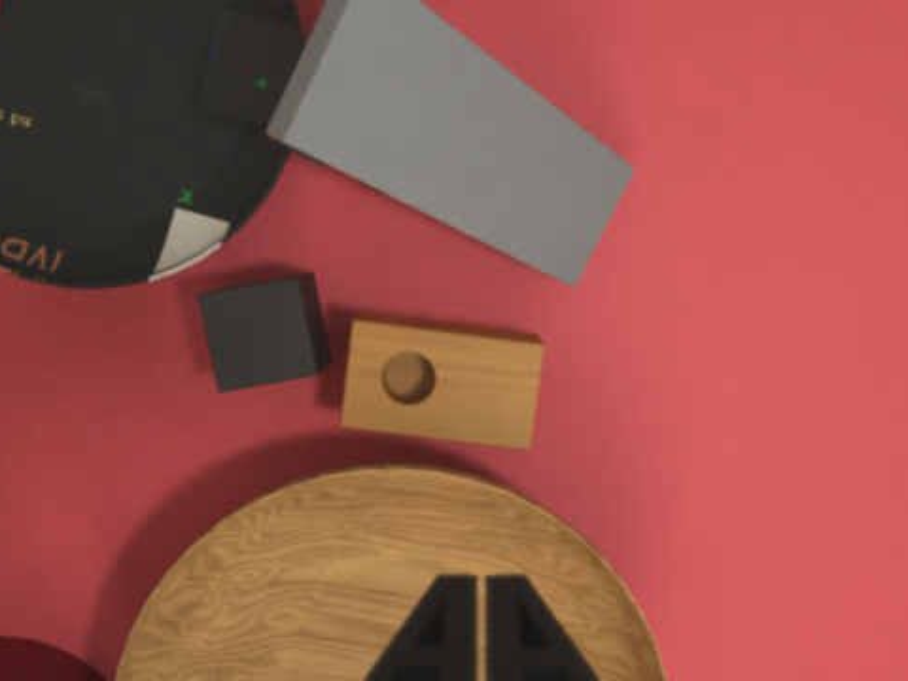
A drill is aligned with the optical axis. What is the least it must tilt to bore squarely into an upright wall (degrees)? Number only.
83
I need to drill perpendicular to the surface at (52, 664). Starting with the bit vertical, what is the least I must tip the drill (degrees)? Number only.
86
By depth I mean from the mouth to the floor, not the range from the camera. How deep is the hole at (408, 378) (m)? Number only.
0.016
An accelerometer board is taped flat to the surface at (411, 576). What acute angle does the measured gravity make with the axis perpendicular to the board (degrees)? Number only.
0
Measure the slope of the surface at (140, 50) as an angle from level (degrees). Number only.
0
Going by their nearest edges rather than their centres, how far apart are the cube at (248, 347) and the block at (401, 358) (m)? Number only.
0.010
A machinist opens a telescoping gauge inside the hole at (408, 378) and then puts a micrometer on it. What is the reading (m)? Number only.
0.021
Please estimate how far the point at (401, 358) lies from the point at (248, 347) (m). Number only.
0.059
